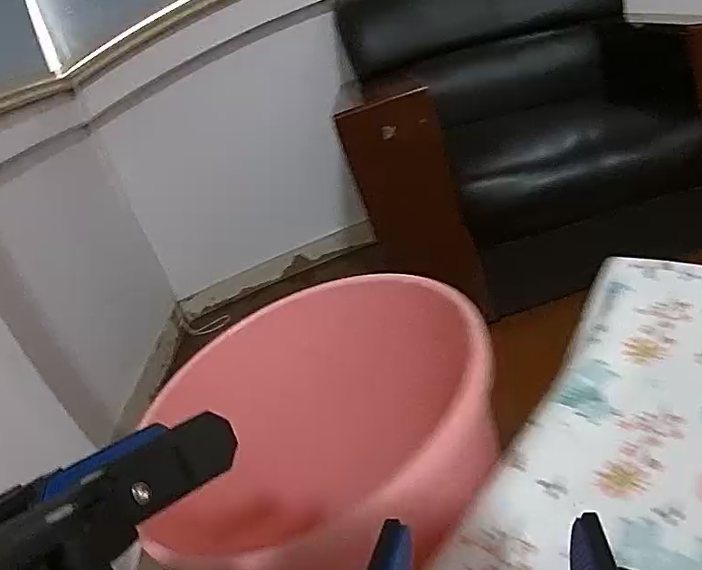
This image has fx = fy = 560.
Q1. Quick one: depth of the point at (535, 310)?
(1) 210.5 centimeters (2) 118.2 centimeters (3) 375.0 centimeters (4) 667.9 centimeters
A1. 2

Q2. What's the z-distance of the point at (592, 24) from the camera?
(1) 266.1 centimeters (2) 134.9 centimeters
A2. 2

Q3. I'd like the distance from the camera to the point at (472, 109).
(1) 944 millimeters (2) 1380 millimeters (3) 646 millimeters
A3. 2

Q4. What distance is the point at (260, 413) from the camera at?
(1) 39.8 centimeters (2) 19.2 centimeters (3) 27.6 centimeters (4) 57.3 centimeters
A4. 1

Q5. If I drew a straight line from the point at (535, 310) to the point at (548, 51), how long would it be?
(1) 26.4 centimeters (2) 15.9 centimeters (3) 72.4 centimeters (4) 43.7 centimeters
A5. 3

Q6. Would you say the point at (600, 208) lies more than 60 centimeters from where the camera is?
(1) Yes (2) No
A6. 1

